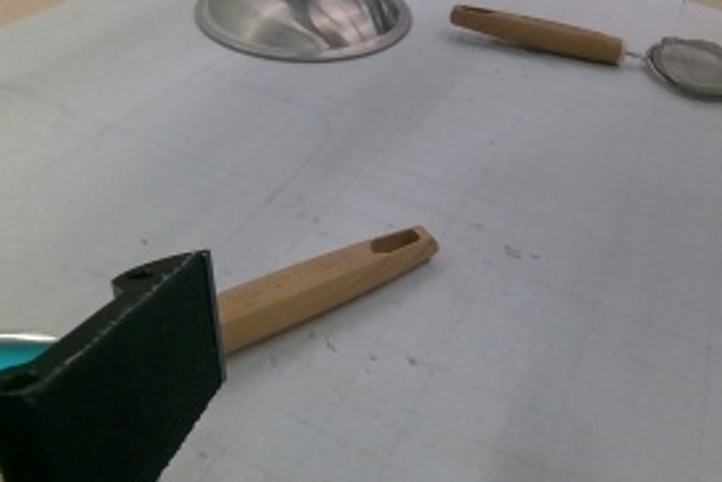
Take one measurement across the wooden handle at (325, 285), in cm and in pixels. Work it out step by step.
True size ≈ 1.9 cm
Endpoints: (313, 260), (334, 305)
Size in the image = √((334 − 313)² + (305 − 260)²) = 50 px
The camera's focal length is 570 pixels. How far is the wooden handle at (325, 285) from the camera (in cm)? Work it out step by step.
Distance from the camera = focal length × true size / size in the image = 570 × 1.9 / 50 = 21.7 cm
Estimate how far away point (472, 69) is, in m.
0.375
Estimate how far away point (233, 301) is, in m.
0.199
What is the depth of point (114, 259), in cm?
22.9
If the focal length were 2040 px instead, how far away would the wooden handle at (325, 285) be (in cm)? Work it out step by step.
Distance from the camera = focal length × true size / size in the image = 2040 × 1.9 / 50 = 77.5 cm
